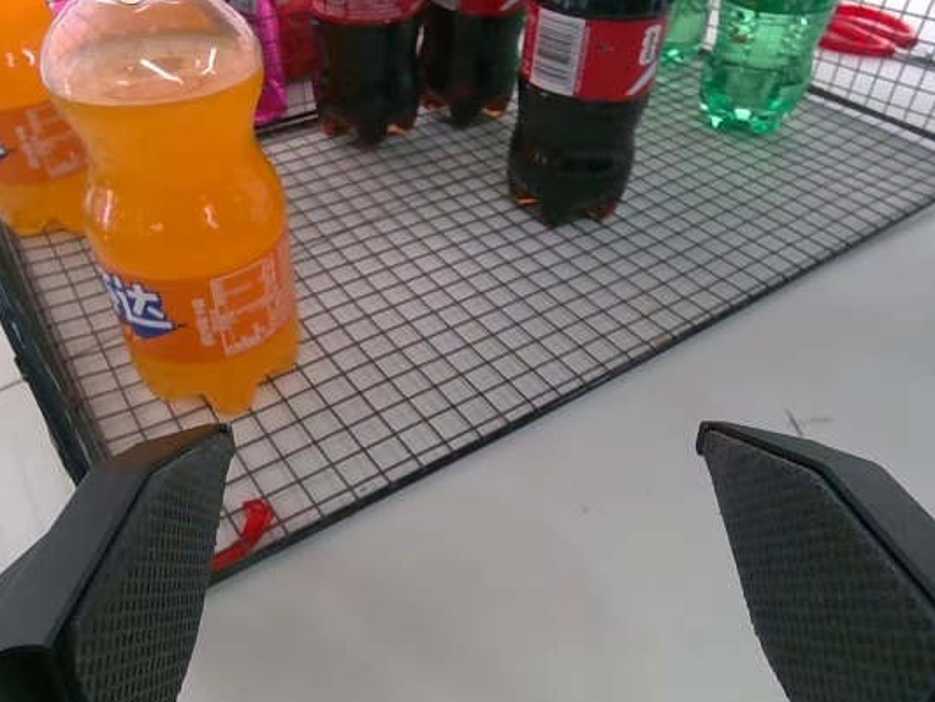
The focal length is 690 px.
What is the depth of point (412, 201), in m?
0.359
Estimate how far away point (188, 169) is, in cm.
18.7
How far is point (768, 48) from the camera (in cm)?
37.6
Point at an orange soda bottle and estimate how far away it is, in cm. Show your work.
Location: (176, 201)
Edge pixels: (85, 196), (272, 165)
Span in pixels = √((272 - 85)² + (196 - 165)²) = 190 px
True span ≈ 5.5 cm
Depth = focal length × true span / span in pixels = 690 × 5.5 / 190 = 20.0 cm
